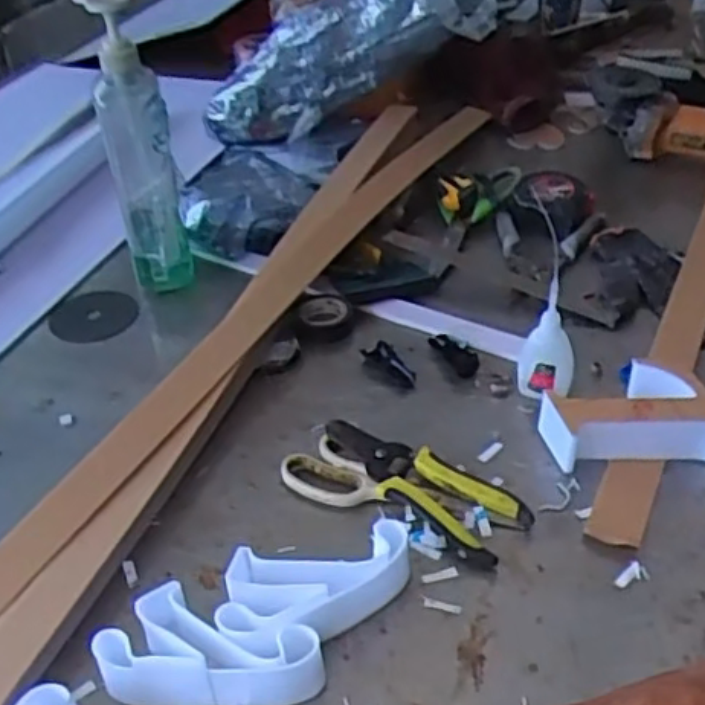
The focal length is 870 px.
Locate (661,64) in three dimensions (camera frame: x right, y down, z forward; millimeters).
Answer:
(451, -420, 1310)

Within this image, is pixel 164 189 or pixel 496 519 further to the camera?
pixel 164 189

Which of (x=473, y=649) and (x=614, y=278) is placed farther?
(x=614, y=278)

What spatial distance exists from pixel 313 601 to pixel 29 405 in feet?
1.216

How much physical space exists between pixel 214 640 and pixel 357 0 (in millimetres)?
808

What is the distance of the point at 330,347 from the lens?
0.819m

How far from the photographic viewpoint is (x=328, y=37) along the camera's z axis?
109.5cm

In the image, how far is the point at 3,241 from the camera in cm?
93.6

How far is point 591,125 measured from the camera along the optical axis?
1.202 metres

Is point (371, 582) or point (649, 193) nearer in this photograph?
point (371, 582)

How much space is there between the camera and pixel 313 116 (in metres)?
1.082

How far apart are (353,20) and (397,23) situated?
0.205 ft

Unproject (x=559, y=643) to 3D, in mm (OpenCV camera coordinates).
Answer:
(133, 187, 559)

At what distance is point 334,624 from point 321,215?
1.522 feet

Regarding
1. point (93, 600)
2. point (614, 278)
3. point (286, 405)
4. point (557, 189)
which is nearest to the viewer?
point (93, 600)

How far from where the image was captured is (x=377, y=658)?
556 mm

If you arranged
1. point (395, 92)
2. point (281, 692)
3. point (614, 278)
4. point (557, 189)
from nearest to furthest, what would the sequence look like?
1. point (281, 692)
2. point (614, 278)
3. point (557, 189)
4. point (395, 92)

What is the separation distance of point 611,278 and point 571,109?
1.458 feet

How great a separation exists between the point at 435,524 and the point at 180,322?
380 millimetres

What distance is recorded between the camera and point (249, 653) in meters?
0.519

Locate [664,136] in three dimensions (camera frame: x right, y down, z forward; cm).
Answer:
(37.7, -26.0, 108.0)

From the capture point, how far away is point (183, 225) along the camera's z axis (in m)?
0.943

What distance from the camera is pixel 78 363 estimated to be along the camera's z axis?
2.639 feet
